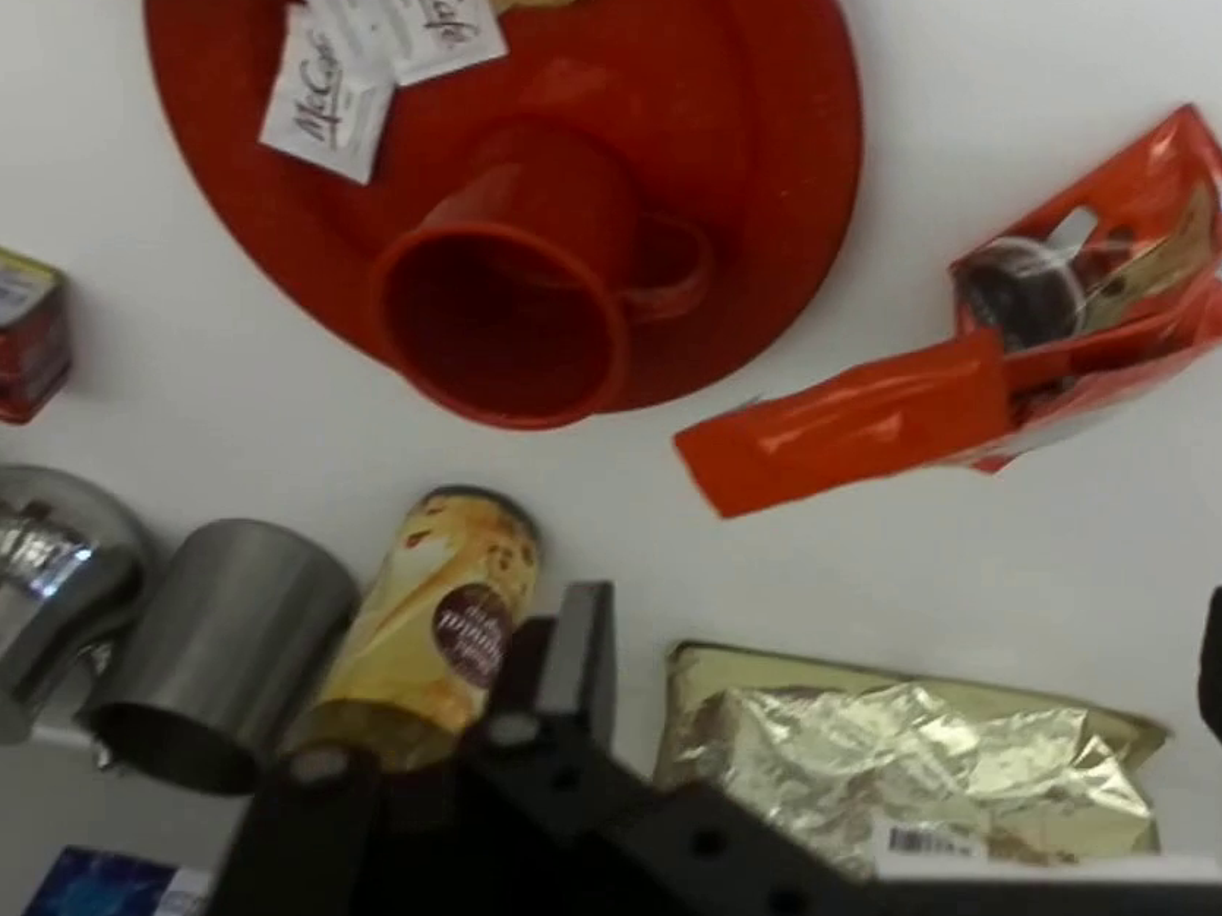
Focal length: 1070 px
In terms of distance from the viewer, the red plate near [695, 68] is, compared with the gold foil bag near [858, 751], closer.
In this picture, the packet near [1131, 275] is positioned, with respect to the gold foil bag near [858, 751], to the right.
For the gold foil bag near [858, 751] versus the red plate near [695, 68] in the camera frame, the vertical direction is down.
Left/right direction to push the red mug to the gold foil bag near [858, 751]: right.
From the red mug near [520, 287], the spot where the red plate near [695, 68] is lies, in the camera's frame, 73 millimeters to the right, 65 millimeters up and 64 millimeters back.
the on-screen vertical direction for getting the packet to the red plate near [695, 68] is up
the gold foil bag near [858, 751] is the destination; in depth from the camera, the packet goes farther
